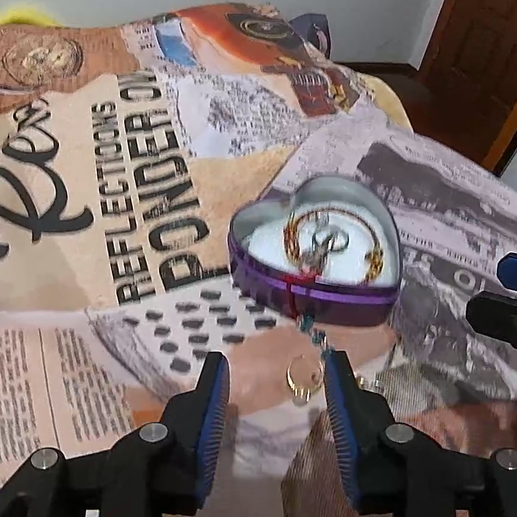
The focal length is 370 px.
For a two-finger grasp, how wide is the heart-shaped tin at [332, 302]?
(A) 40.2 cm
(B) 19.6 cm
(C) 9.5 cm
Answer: C
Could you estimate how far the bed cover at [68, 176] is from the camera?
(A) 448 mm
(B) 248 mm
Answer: B
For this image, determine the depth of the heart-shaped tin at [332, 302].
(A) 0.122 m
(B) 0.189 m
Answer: B
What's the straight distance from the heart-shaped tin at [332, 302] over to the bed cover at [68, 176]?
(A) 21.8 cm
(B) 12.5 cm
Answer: A
